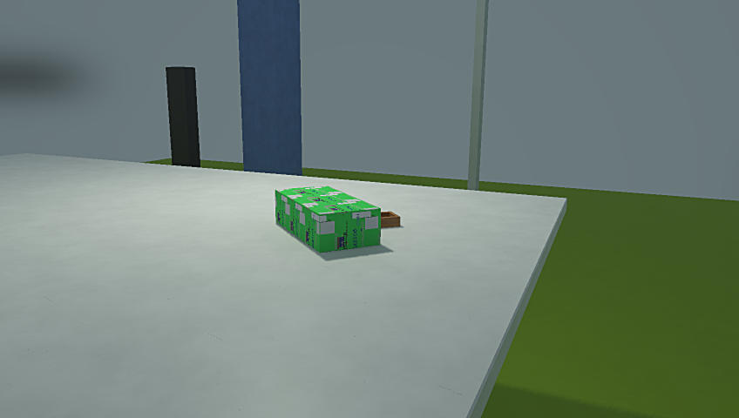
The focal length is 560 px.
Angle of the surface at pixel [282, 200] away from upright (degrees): 1
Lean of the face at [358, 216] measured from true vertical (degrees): 0
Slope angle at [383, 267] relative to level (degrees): 0
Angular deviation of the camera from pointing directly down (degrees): 78
